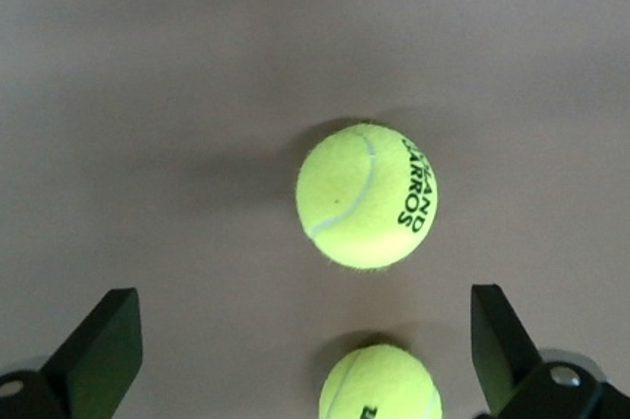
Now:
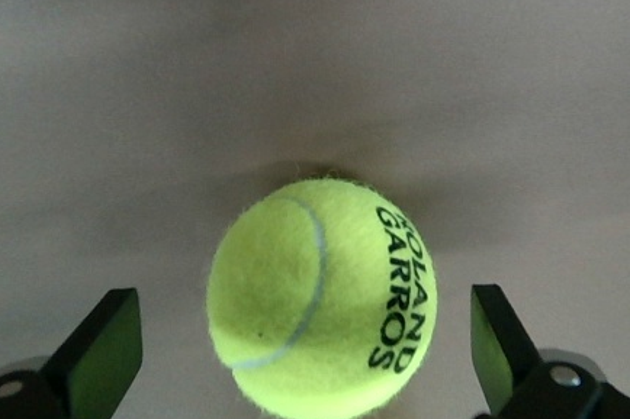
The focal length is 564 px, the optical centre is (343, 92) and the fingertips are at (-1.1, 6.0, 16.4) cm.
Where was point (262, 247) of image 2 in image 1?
[335, 155]
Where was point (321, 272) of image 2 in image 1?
[371, 168]
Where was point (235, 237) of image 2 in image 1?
[317, 153]
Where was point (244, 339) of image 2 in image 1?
[325, 206]
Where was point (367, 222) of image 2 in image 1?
[397, 144]
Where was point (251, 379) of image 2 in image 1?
[329, 232]
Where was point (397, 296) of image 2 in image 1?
[414, 184]
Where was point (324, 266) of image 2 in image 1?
[373, 164]
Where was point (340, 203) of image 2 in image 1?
[380, 134]
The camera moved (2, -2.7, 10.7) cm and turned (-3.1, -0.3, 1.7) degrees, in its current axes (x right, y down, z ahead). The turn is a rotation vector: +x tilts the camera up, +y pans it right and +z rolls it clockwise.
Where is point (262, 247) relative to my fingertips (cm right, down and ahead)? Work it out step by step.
In image 1: (335, 155)
Lens distortion: small
Corrected for the turn = (335, 155) rotated by (3.1, 0.3, -1.7) degrees = (339, 124)
Shift in y = 124 - 247 = -123 px
Pixels from centre = 124 - 92 = 32 px
Depth = (focal length · move down - pixels from centre · move ahead) / shift = (564 · (-2.7) - 32 · 10.7) / (-123) = (-1522.8 - 342.4) / (-123) = -1865.2 / (-123) = 15.2 cm
Right of the camera = (x - centre x) · depth / focal length = (262 - 343) · 15.2 / 564 = -2.2 cm
Down from the camera = (y - centre y) · depth / focal length = (247 - 92) · 15.2 / 564 = 4.2 cm
Offset = (right, down, depth) - fingertips = (-2.2, 4.2, 15.2) - (-1.1, 6.0, 16.4) = (-1.1, -1.8, -1.2) cm
Between the fingers? no
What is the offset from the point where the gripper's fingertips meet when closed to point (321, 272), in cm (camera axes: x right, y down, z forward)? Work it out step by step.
In image 1: (371, 168)
Lens distortion: small
Corrected for the turn = (371, 168) rotated by (3.1, 0.3, -1.7) degrees = (376, 136)
Shift in y = 136 - 272 = -136 px
Pixels from centre = 136 - 92 = 44 px
Depth = (focal length · move down - pixels from centre · move ahead) / shift = (564 · (-2.7) - 44 · 10.7) / (-136) = (-1522.8 - 470.8) / (-136) = -1993.6 / (-136) = 14.7 cm
Right of the camera = (x - centre x) · depth / focal length = (321 - 343) · 14.7 / 564 = -0.6 cm
Down from the camera = (y - centre y) · depth / focal length = (272 - 92) · 14.7 / 564 = 4.7 cm
Offset = (right, down, depth) - fingertips = (-0.6, 4.7, 14.7) - (-1.1, 6.0, 16.4) = (0.5, -1.3, -1.7) cm
Between the fingers? maybe
